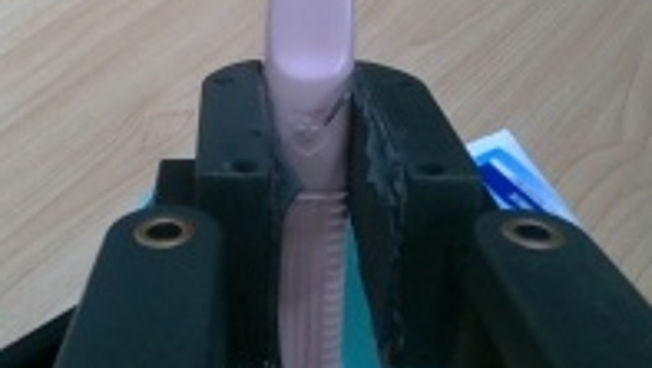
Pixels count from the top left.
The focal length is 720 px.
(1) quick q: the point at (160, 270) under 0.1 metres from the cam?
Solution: yes
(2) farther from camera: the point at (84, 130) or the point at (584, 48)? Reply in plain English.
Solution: Comparing the point at (584, 48) and the point at (84, 130), the more distant object is the point at (584, 48).
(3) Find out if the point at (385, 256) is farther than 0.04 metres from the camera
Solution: yes
